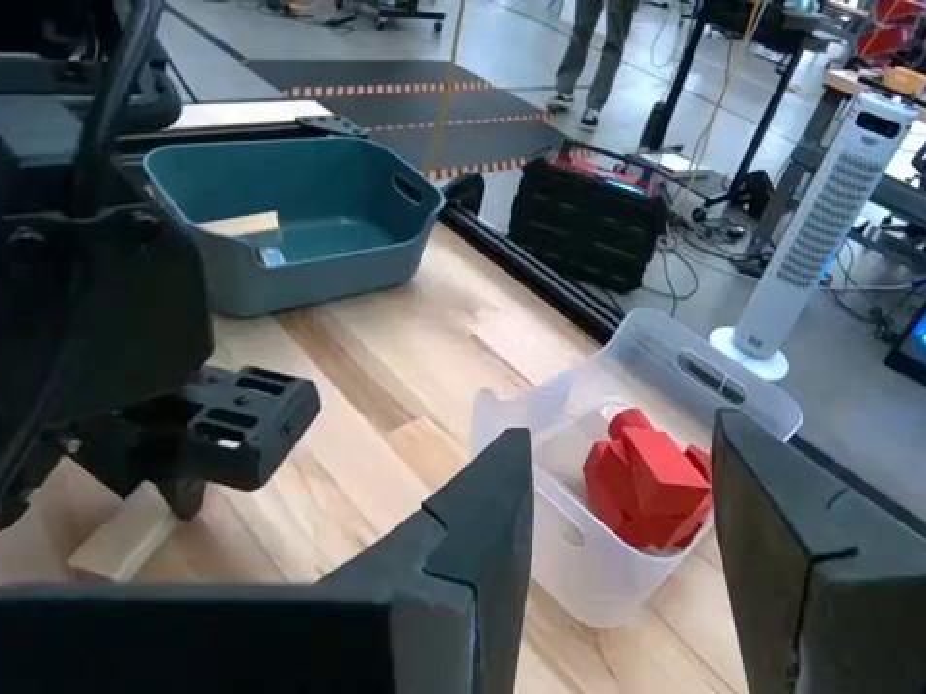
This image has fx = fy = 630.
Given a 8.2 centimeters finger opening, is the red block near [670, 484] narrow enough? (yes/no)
Yes.
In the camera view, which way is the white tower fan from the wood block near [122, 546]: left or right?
right
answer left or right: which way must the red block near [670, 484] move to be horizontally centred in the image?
left
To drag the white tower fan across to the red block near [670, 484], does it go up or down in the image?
down
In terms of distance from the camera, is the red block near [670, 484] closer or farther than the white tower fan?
closer
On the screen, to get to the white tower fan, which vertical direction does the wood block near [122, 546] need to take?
up
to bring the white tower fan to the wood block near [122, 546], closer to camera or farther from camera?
closer
